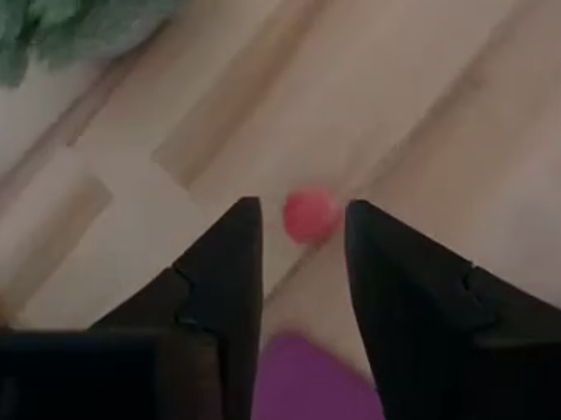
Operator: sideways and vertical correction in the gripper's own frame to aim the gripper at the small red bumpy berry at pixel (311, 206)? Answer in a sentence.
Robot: The sideways and vertical offset from the gripper's axis to the small red bumpy berry at pixel (311, 206) is 1.5 centimeters to the right and 5.8 centimeters down.
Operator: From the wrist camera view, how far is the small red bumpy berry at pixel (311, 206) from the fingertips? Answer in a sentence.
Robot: The Euclidean distance from the gripper fingertips to the small red bumpy berry at pixel (311, 206) is 13.5 centimeters.
